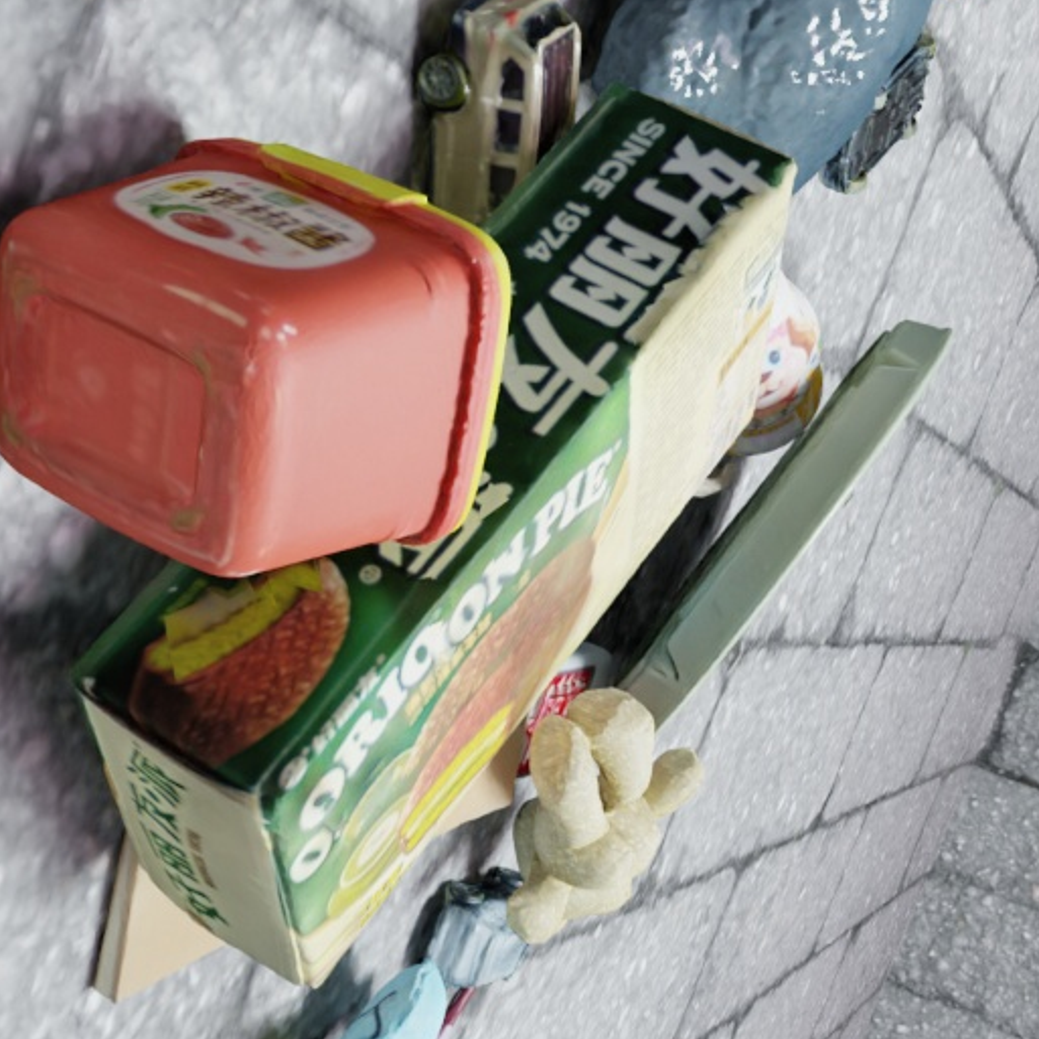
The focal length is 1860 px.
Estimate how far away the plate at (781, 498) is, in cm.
81.4
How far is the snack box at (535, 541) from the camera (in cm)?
50.3
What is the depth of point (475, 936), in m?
0.772
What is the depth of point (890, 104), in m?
0.820
